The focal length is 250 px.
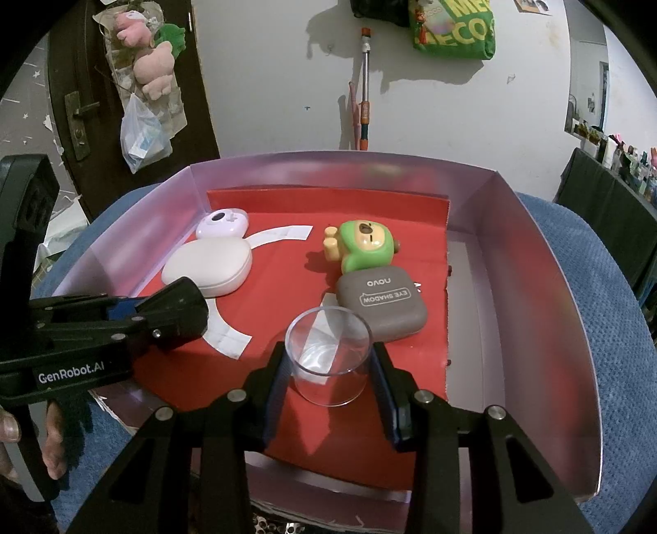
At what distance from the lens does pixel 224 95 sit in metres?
0.900

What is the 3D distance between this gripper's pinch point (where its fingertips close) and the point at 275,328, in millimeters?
46

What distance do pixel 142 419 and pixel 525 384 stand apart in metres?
0.220

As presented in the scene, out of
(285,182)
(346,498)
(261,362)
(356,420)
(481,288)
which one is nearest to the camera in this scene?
(346,498)

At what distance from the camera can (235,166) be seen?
0.731ft

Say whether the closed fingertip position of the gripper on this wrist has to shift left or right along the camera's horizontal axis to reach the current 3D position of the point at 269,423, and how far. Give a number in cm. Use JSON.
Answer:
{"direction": "left", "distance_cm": 2.1}

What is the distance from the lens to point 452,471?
0.044 meters

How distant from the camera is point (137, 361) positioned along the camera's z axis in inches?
5.44

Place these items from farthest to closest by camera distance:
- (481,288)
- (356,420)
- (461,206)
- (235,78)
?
1. (235,78)
2. (461,206)
3. (481,288)
4. (356,420)

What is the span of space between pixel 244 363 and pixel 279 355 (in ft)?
0.156

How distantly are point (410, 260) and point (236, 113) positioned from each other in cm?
126.9

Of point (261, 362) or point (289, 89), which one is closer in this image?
point (261, 362)

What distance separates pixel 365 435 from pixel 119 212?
550 millimetres

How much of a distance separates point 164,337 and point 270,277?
9.1cm

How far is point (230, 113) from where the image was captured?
97.6 centimetres

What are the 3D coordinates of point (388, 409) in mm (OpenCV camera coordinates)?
(20, 42, 77)

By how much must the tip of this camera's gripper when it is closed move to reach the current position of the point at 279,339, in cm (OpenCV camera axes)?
(-3.2, -0.4, 2.1)

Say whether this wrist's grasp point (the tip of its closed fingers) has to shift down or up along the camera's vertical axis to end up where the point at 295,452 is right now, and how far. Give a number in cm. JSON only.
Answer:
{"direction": "down", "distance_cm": 4.3}

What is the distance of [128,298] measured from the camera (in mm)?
136

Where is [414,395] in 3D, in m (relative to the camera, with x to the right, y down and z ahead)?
(0.029, 0.037, 0.076)

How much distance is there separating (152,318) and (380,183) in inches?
7.82

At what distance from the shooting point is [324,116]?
0.940 m

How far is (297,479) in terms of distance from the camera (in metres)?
0.092

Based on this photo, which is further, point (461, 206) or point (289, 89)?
point (289, 89)

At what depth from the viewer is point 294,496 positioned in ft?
0.281

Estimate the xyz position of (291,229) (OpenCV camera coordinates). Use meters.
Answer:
(-0.035, -0.053, 0.228)

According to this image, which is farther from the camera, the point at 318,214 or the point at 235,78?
the point at 235,78
